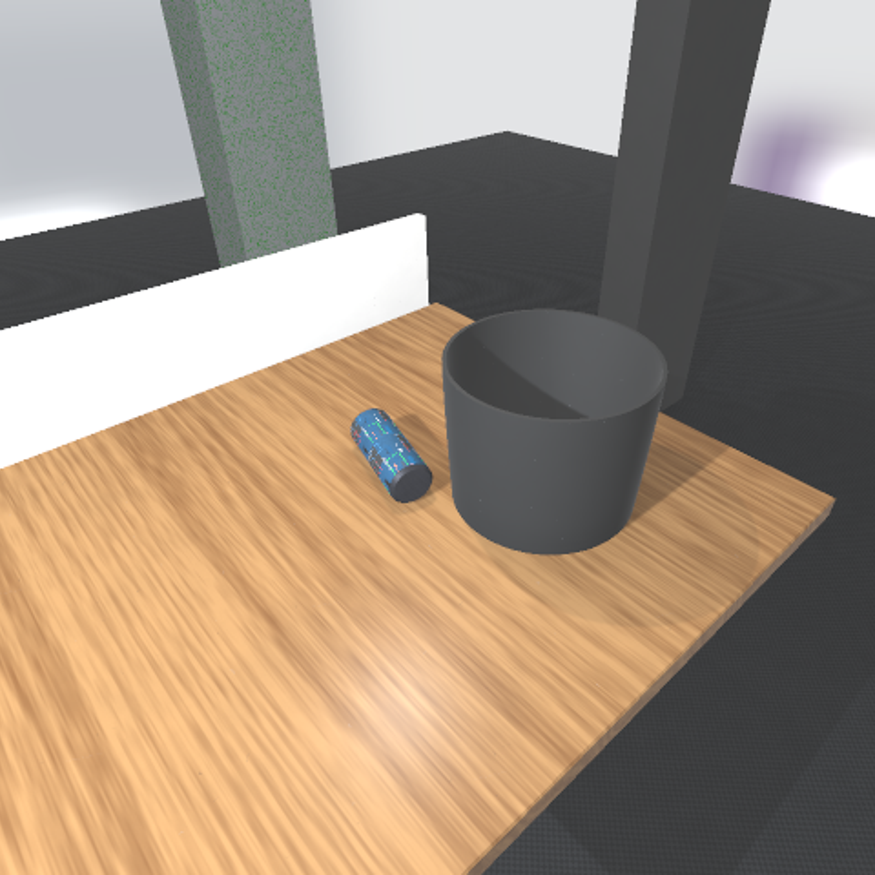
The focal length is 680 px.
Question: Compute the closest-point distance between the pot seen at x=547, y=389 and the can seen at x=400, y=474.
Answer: 2.0 cm

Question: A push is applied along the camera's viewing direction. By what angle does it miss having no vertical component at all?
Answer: 36 deg

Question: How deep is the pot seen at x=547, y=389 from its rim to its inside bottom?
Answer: 17.3 cm

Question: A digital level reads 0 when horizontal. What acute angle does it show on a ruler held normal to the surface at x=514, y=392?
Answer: 3 deg

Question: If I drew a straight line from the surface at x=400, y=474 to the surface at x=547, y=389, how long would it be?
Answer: 22.1 cm

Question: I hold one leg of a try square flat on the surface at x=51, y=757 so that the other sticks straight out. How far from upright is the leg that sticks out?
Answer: 0 deg

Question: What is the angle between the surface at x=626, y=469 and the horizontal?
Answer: 87 deg

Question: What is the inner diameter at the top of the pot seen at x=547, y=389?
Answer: 21.9 cm

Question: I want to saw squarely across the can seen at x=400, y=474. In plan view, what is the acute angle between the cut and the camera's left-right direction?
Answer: 25 deg

